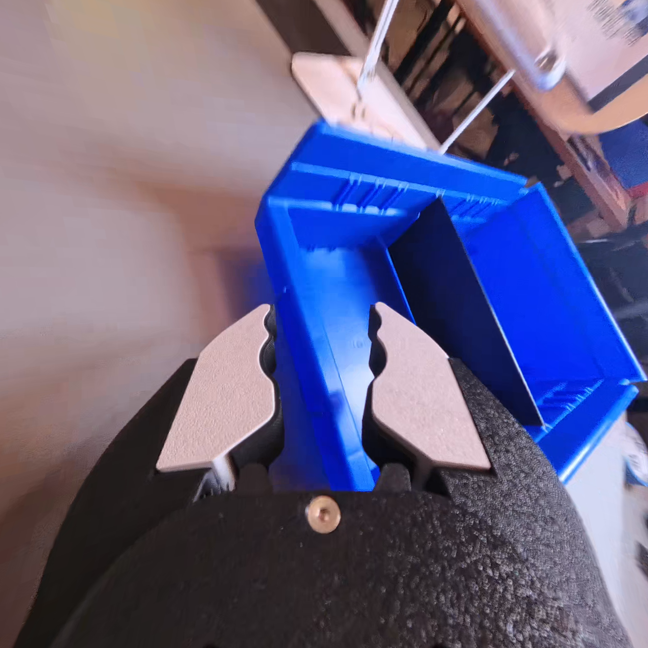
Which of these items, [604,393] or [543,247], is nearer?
[604,393]

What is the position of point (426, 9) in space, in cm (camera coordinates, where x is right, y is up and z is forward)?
(116.2, 355.9, 307.5)

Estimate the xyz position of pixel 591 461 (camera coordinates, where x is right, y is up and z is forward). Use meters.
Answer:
(0.341, -0.175, 0.347)

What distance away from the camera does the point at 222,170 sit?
0.228m

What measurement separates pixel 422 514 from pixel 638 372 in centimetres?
32.8

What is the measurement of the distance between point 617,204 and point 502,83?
142.8cm

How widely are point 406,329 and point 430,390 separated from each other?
0.031 m

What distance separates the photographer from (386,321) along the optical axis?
4.38 inches

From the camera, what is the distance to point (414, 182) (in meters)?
0.205

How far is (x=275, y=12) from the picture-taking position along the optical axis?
0.338 metres

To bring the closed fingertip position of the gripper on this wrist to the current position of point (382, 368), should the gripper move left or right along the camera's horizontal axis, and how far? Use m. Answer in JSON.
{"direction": "right", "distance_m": 0.021}

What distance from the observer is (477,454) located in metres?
0.064

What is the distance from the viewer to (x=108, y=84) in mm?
204

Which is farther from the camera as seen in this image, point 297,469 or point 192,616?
point 297,469

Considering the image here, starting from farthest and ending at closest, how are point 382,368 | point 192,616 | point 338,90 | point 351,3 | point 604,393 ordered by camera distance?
point 351,3 > point 338,90 > point 604,393 > point 382,368 > point 192,616

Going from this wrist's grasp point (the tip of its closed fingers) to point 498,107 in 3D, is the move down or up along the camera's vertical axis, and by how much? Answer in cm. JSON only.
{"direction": "up", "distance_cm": 103.7}

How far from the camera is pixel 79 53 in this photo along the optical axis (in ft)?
0.657

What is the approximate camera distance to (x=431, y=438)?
67 millimetres

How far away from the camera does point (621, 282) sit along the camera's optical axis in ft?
4.543

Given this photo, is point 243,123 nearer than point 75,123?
No

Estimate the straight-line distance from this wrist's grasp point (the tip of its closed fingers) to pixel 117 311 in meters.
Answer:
0.123

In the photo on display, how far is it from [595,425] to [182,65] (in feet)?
1.422

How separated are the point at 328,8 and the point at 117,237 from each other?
50.2 centimetres

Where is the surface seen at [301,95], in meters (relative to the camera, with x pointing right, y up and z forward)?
(-0.026, 0.261, 0.311)

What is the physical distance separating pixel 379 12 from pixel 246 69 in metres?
3.424

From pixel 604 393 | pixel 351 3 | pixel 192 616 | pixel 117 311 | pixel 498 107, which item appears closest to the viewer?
pixel 192 616

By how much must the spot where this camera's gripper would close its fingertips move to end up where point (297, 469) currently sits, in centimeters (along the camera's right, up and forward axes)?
(-1.7, -10.5, 3.6)
